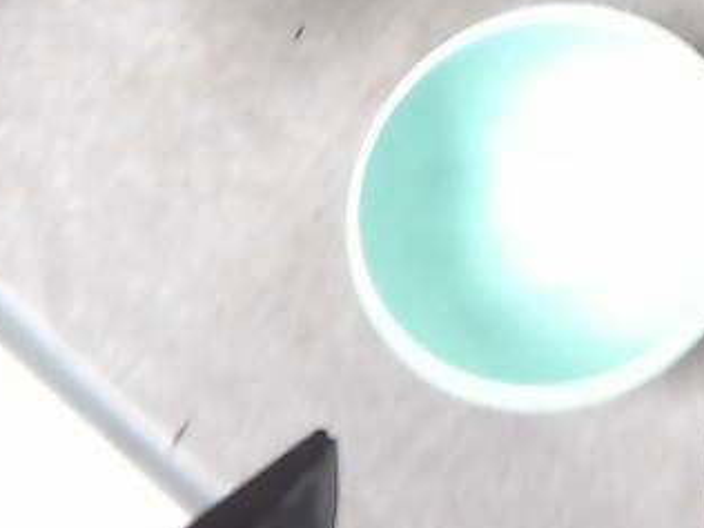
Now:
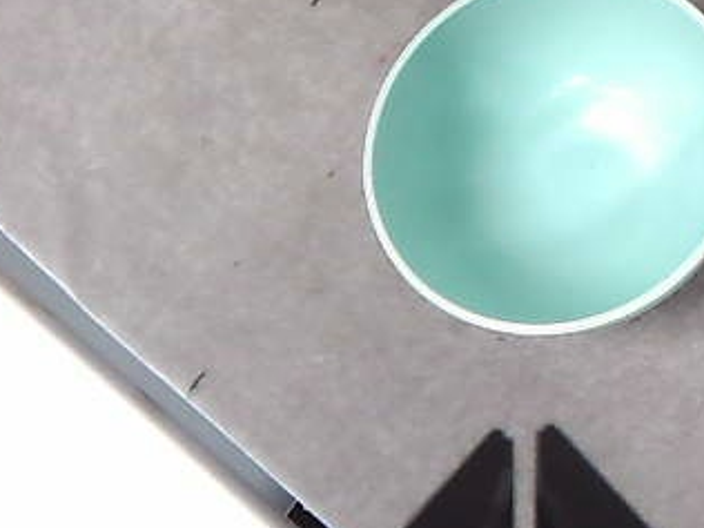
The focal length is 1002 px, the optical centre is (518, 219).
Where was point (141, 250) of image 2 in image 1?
[121, 296]
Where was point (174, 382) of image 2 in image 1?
[157, 432]
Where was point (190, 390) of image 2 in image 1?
[173, 441]
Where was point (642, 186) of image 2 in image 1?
[642, 233]
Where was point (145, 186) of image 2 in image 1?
[125, 228]
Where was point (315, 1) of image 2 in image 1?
[298, 33]
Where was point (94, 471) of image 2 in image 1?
out of view
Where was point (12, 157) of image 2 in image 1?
out of view
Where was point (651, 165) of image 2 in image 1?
[651, 211]
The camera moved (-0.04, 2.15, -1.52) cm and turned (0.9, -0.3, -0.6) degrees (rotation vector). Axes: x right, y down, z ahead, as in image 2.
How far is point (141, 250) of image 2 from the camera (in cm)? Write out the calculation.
Same point in image 1: (121, 296)
Lens distortion: small
With the camera's turn undone = (121, 296) rotated by (-0.9, 0.3, 0.6) degrees = (126, 308)
Shift in y = 308 - 250 = 58 px
Pixels from centre = 308 - 219 = 89 px
Depth = (focal length × move down - pixels from centre × move ahead) / shift = (1002 × 2.15 - 89 × (-1.52)) / 58 = (2154.3 - (-135.28)) / 58 = 2289.58 / 58 = 39.5 cm
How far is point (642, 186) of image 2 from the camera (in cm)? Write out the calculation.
Same point in image 1: (642, 233)
Lens distortion: small
With the camera's turn undone = (642, 233) rotated by (-0.9, 0.3, 0.6) degrees = (647, 250)
Shift in y = 250 - 186 = 64 px
Pixels from centre = 250 - 219 = 31 px
Depth = (focal length × move down - pixels from centre × move ahead) / shift = (1002 × 2.15 - 31 × (-1.52)) / 64 = (2154.3 - (-47.12)) / 64 = 2201.42 / 64 = 34.4 cm
